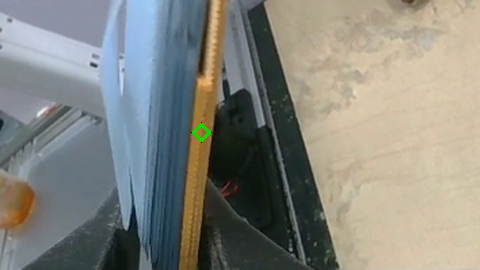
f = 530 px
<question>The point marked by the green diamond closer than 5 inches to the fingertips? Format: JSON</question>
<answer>{"estimate": true}</answer>
